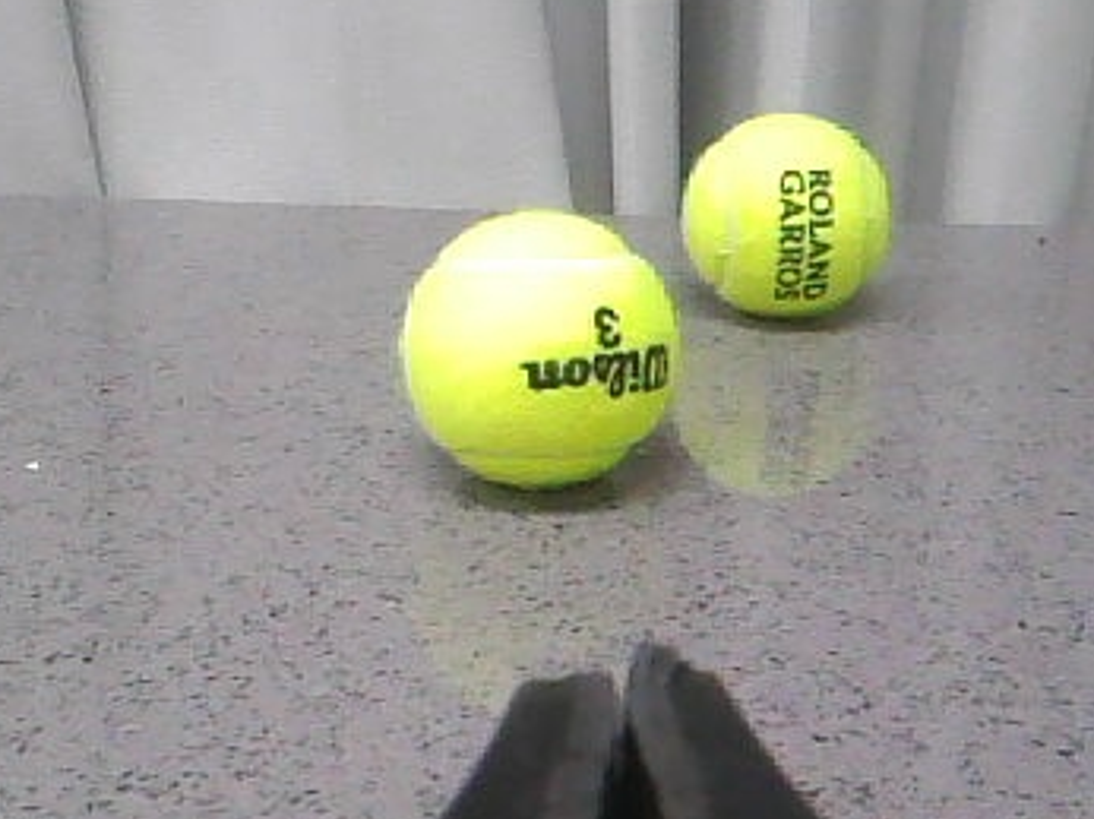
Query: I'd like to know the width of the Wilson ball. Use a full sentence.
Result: The span of the Wilson ball from edge to edge is 67 mm.
